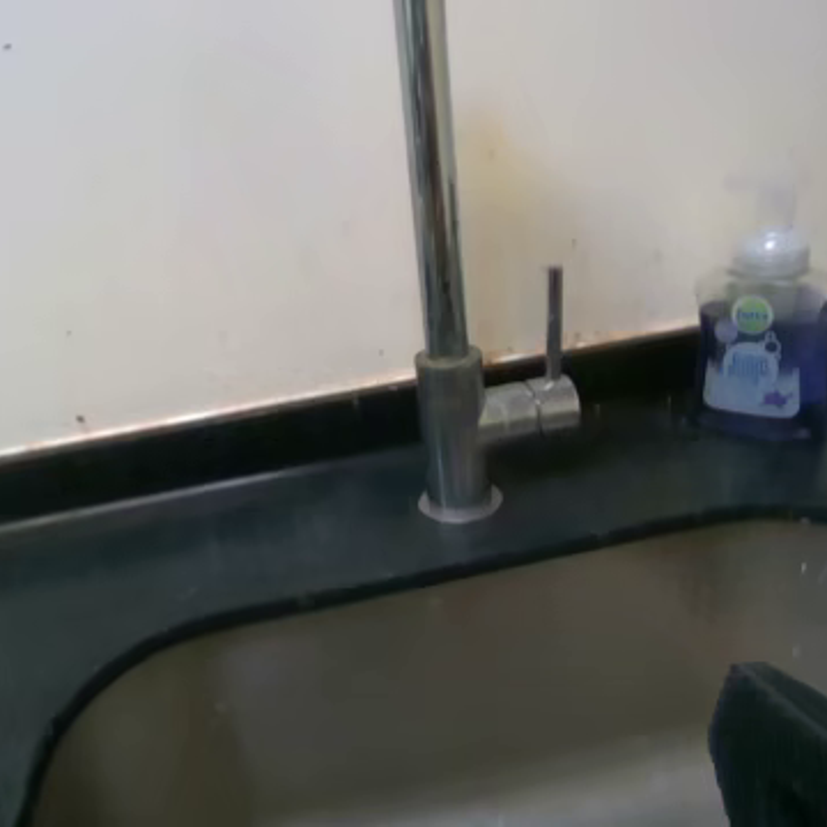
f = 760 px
Operator: Which side of centre would the soap bottle at pixel (768, 299) appear on in a copy of this photo wrongly mirrored left-to-right once, left or right?
Robot: left
Operator: Which way, left or right in the image, would the soap bottle at pixel (768, 299) be shoved if the tall faucet were pushed straight into it?
Robot: right
